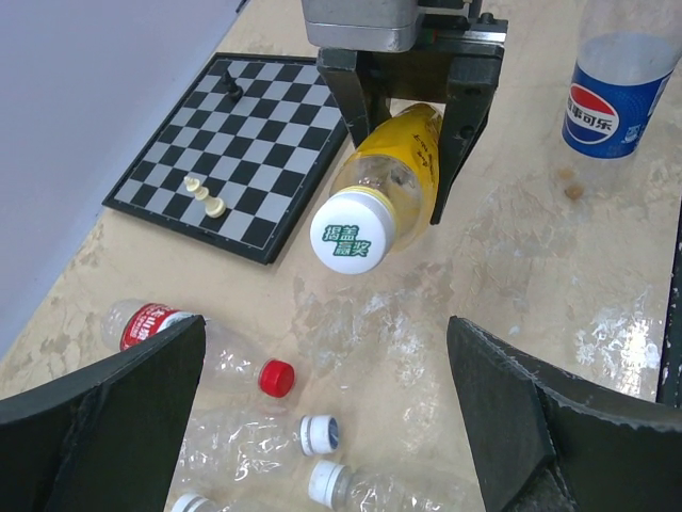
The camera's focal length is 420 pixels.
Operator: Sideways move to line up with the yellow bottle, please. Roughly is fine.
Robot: 0.02 m to the right
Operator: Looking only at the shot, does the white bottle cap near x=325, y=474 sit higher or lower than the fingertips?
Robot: lower
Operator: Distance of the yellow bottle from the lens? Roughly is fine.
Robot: approx. 0.15 m
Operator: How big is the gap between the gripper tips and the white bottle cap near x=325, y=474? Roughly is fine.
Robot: approx. 0.22 m
